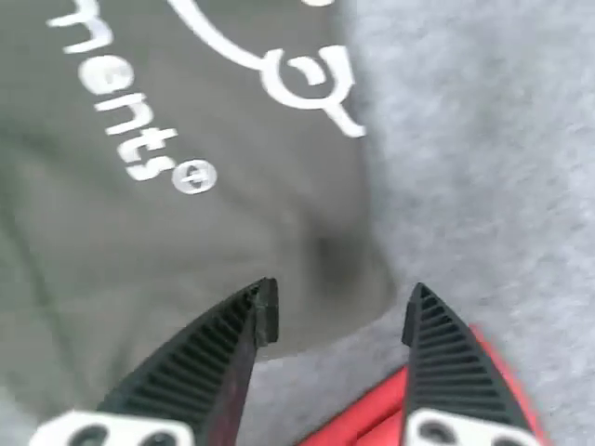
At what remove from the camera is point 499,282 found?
0.221 meters

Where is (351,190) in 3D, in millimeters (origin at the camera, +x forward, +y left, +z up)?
(191, -20, 15)

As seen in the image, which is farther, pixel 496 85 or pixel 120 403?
pixel 496 85

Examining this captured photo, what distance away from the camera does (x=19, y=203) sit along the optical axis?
0.164 m

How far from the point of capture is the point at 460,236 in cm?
20.9

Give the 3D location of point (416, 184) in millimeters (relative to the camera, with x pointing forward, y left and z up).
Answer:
(197, -51, 18)

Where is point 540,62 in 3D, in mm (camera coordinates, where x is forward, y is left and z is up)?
(198, -110, 76)

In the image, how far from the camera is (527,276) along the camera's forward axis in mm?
224

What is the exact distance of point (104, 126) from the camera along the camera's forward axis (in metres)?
0.163

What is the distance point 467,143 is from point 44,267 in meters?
0.193

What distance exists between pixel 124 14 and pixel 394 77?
0.111 m

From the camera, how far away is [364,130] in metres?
0.187

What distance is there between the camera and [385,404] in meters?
0.210

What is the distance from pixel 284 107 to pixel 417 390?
0.415 ft

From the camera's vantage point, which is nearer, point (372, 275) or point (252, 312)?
point (252, 312)

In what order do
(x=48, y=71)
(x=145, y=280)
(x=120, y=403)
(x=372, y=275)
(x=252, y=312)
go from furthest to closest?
1. (x=372, y=275)
2. (x=145, y=280)
3. (x=48, y=71)
4. (x=252, y=312)
5. (x=120, y=403)

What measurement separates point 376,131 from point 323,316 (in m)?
0.091

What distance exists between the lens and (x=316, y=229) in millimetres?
192

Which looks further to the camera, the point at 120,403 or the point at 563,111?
the point at 563,111

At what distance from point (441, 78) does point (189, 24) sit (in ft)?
0.359

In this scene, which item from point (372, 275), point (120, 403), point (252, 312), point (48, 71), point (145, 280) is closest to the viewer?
point (120, 403)

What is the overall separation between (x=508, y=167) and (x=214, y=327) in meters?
0.167

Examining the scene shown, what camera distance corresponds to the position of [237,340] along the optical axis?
0.105 metres
